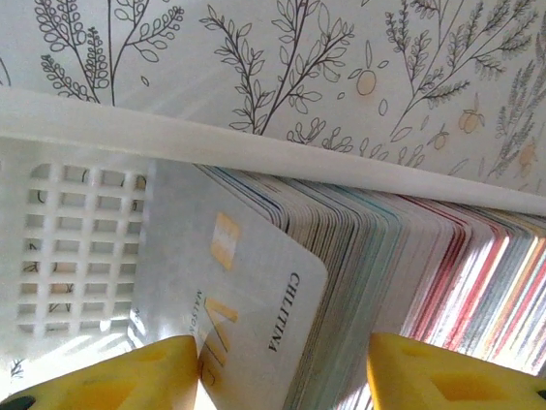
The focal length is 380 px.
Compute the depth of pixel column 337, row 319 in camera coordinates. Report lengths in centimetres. 9 cm
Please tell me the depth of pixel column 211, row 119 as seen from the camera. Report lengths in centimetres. 12 cm
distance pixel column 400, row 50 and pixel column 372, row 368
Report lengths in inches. 4 in
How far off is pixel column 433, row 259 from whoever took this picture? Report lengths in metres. 0.10 m
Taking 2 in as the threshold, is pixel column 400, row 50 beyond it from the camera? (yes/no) Yes
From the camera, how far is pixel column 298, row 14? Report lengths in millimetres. 117 mm
